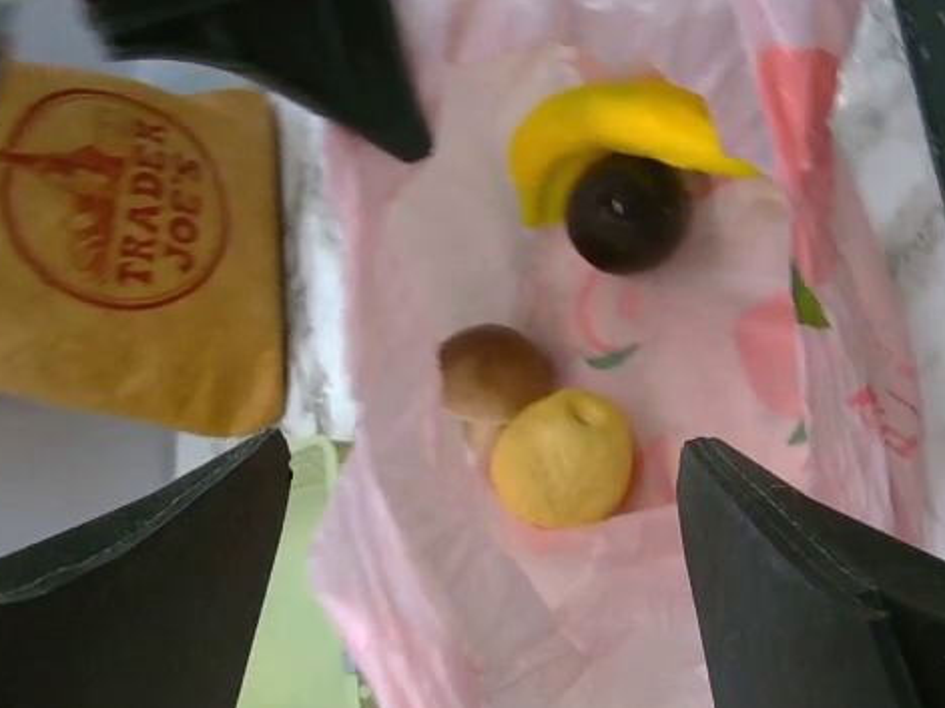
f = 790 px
Input: After applying np.flipud to the image, which would appear lower, the brown mushroom or the dark round fruit seen at (626, 211)?
(A) the dark round fruit
(B) the brown mushroom
Output: (A) the dark round fruit
Input: With image rows numbered from the top starting at zero, is the row number of the yellow lemon smaller than that of the banana?
(A) no
(B) yes
Output: (A) no
Input: In top-left-origin pixel coordinates, would checking whether the y of the banana exceeds the y of the yellow lemon return true?
(A) no
(B) yes
Output: (A) no
